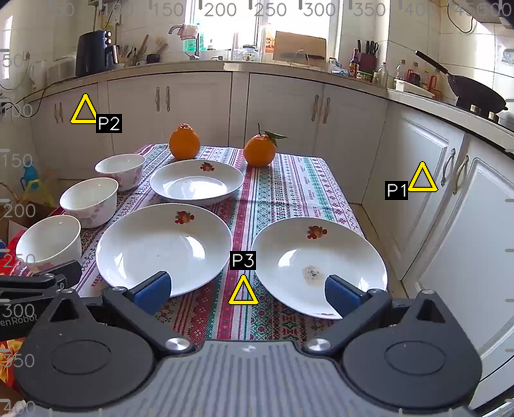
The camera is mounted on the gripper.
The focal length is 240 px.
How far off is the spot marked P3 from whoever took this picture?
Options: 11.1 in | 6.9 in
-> 11.1 in
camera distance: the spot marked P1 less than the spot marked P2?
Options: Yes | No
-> Yes
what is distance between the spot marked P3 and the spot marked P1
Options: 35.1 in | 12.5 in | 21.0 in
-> 35.1 in
